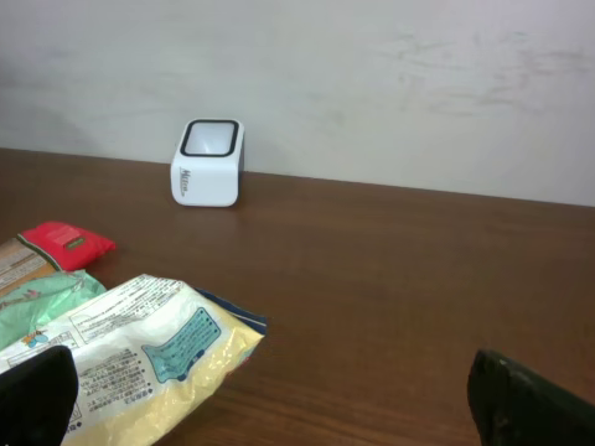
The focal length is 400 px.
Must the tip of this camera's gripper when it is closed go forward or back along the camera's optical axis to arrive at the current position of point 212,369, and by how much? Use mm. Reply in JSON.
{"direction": "forward", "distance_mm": 168}

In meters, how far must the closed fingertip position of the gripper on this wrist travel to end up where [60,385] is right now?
0.05

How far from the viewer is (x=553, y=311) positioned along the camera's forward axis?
0.39 m

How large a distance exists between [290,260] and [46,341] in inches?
9.57

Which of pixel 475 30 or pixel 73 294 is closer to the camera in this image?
pixel 73 294

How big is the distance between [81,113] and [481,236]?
0.66 meters

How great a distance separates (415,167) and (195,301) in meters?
0.42

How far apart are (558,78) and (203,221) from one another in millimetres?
479

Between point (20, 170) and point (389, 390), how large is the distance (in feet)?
2.19

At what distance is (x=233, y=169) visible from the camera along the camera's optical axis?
1.713ft

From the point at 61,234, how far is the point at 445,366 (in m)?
0.38

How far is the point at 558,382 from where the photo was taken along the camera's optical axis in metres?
0.31

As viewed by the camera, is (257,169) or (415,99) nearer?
(415,99)

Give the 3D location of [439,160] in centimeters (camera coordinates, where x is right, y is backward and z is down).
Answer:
(20.4, -59.5, -9.1)

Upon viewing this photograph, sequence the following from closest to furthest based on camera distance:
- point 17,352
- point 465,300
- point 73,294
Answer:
1. point 17,352
2. point 73,294
3. point 465,300

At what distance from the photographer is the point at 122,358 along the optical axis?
25.8 cm

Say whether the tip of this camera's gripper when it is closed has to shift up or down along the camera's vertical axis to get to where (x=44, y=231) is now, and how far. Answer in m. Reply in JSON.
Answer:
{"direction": "up", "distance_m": 0.026}

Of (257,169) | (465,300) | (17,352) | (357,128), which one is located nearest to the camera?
(17,352)

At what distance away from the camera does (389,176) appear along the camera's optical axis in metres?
0.62

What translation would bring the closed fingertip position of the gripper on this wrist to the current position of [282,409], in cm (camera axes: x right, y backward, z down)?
(-0.4, -18.5, 9.5)

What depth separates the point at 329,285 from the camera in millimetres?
405

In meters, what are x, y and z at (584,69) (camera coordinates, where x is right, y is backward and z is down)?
(0.349, -0.510, -0.187)

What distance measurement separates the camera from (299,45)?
557 millimetres

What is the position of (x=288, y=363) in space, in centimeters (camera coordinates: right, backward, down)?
(-0.8, -31.6, 11.0)

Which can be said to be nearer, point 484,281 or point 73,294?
point 73,294

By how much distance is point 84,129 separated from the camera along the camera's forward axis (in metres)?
0.69

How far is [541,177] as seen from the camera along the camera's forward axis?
579mm
